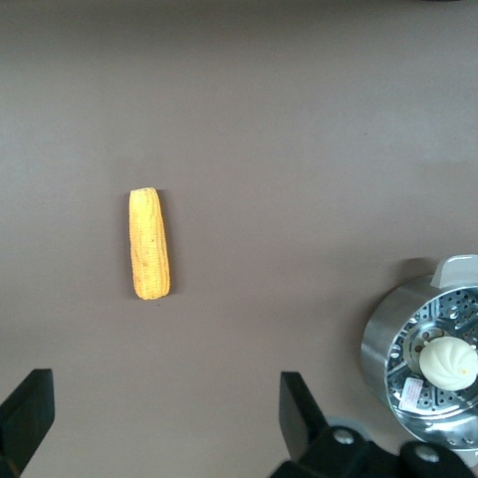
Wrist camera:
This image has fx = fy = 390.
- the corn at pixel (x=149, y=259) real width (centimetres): 4.8
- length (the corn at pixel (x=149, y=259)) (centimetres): 15.4
